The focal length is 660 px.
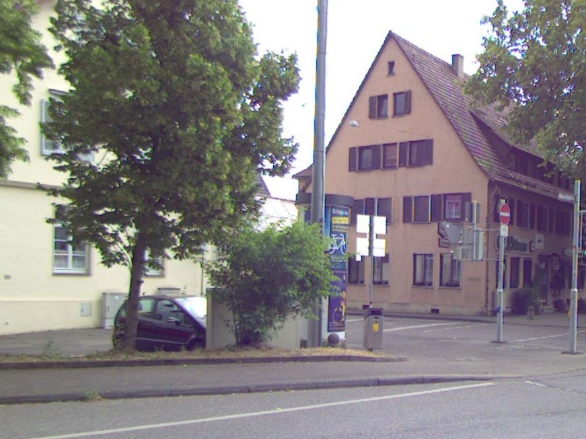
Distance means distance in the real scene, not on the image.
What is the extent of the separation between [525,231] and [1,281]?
24.9m

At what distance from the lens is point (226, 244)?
12.6m

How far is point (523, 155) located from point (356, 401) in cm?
3162

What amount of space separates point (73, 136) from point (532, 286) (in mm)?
28658

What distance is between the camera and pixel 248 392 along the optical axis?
8.84 meters

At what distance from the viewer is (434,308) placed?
107 feet

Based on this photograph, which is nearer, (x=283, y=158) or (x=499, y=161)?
(x=283, y=158)

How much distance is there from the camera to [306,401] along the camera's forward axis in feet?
27.0

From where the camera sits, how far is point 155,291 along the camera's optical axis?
25658mm

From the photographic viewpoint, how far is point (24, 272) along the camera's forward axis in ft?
75.7

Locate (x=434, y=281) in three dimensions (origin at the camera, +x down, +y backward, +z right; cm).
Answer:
(296, -3298, 718)

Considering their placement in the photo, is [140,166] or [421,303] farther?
[421,303]

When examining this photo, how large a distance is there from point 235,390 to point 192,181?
3.51 meters

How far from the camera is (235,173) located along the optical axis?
11506 mm

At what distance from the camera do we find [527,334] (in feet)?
65.9

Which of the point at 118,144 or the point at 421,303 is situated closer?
the point at 118,144

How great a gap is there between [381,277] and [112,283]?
50.0ft

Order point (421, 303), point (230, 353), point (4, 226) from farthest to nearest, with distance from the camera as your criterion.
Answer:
point (421, 303) > point (4, 226) > point (230, 353)

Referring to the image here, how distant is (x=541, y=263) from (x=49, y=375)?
3300 cm

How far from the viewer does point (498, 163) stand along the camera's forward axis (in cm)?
3401

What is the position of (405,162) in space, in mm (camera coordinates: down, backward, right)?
(-2898, -34727, 5936)

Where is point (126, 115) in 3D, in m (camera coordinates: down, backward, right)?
(-1.47, -10.83, -2.43)

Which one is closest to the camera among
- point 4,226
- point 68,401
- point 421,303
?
point 68,401
